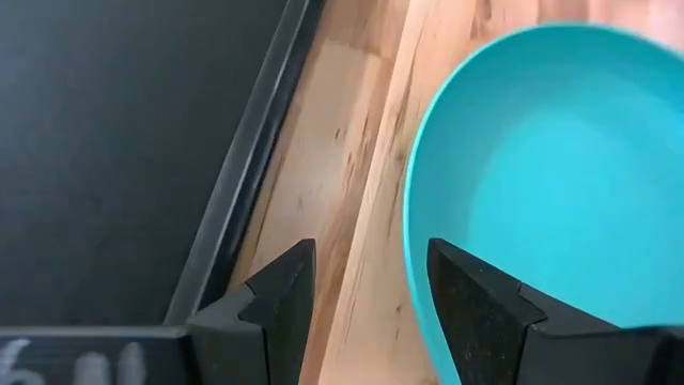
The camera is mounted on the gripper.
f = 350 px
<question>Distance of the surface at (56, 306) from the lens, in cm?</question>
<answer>Approximately 14.1 cm.</answer>
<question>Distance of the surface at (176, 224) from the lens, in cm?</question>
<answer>Approximately 15.9 cm.</answer>
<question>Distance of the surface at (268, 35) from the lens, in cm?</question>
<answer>Approximately 19.6 cm.</answer>
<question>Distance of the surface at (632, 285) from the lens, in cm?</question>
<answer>Approximately 19.2 cm.</answer>
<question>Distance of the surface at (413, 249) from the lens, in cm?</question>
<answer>Approximately 15.1 cm.</answer>
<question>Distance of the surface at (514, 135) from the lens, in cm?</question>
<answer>Approximately 20.3 cm.</answer>
